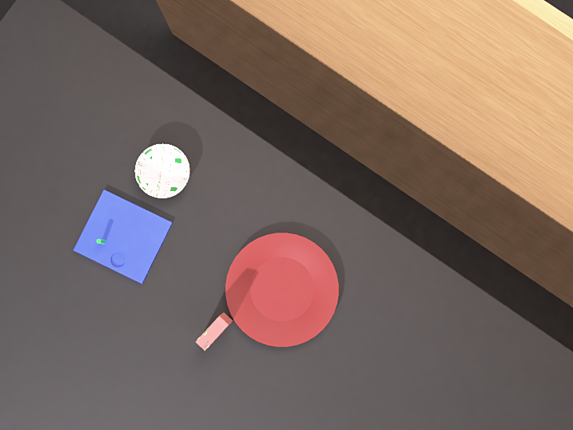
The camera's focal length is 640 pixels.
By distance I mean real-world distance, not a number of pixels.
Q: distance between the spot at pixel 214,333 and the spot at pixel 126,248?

23 centimetres.

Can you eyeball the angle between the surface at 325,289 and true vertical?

73 degrees.

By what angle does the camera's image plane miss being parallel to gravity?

85 degrees.

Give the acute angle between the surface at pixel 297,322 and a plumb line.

69 degrees.

